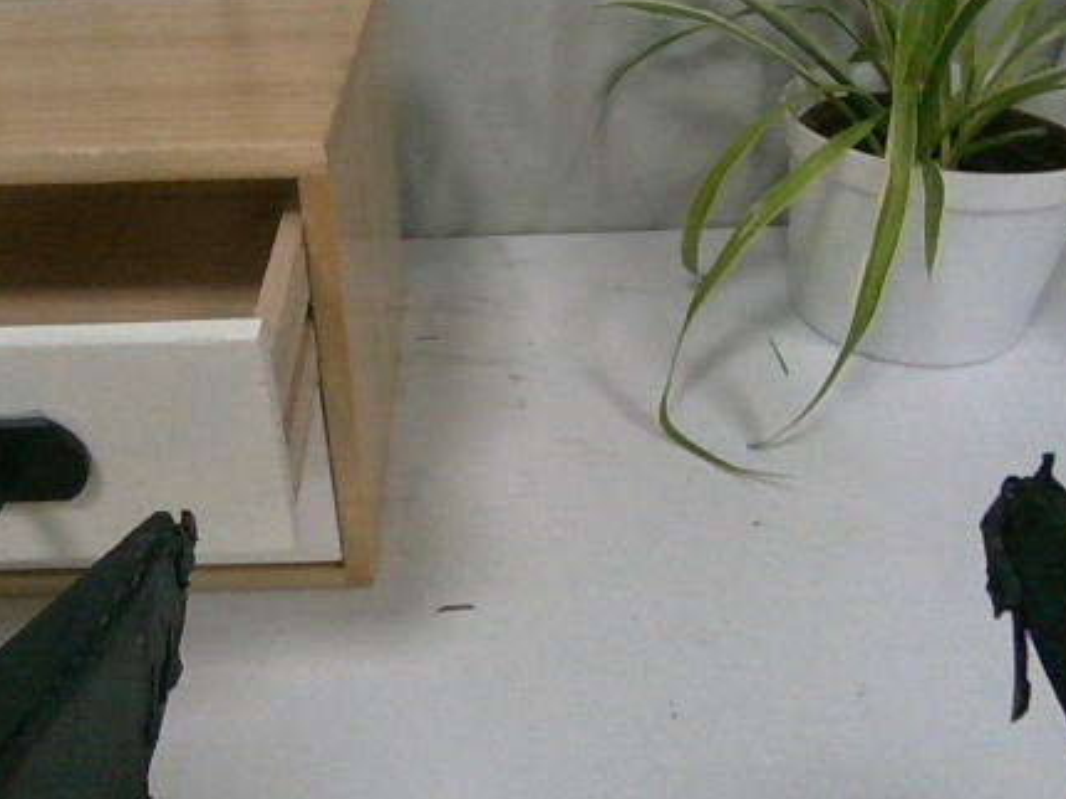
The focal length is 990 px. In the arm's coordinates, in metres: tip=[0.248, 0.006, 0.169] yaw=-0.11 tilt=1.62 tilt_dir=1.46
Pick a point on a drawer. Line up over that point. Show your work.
Drawer: at (1, 435)
Where the gripper would land: below the image
Offset right in the image ≈ -0.137 m
Offset up in the image ≈ 0.139 m
Image right, in the arm's axes = (cos(yaw), sin(yaw)) = (cos(-0.11), sin(-0.11)) = (0.994, -0.110)
Image up, in the arm's axes = (-sin(yaw), cos(yaw)) = (0.110, 0.994)
Move = offset right × image right + offset up × image up = -0.137 × (0.994, -0.110) + 0.139 × (0.110, 0.994) = (-0.121, 0.153) m
Target = tip + move = (0.248, 0.006) + (-0.121, 0.153) = (0.127, 0.159) m
Length of the move = √((-0.121)² + 0.153²) = 0.195 m
Lined up before moving (within 0.02 m)? 0.195 ≥ 0.02, so no
